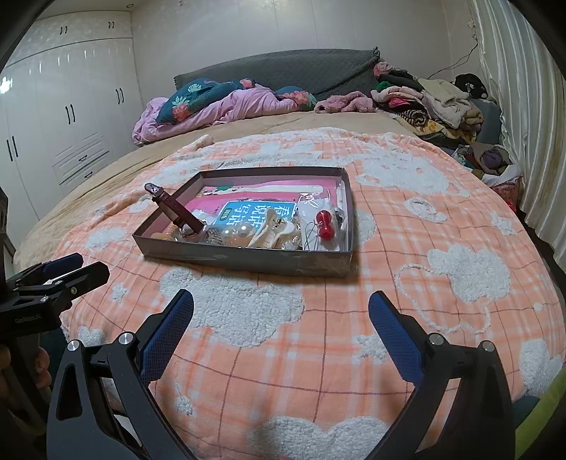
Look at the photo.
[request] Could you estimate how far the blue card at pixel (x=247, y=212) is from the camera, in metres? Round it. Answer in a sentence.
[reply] The distance from the camera to the blue card at pixel (x=247, y=212) is 0.35m.
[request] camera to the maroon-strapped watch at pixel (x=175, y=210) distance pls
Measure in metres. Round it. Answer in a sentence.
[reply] The camera is separated from the maroon-strapped watch at pixel (x=175, y=210) by 0.26m.
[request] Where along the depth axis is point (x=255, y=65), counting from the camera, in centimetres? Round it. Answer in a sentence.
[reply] Point (x=255, y=65) lies at roughly 166cm from the camera.
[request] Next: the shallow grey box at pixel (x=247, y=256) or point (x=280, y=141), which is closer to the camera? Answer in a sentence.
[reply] Between the shallow grey box at pixel (x=247, y=256) and point (x=280, y=141), the one closer to the camera is the shallow grey box at pixel (x=247, y=256).
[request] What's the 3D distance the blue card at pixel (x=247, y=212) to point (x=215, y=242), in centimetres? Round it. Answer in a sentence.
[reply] The distance of the blue card at pixel (x=247, y=212) from point (x=215, y=242) is about 10cm.
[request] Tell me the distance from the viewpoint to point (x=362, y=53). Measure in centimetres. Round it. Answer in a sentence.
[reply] Along the camera's viewing axis, point (x=362, y=53) is 143cm out.
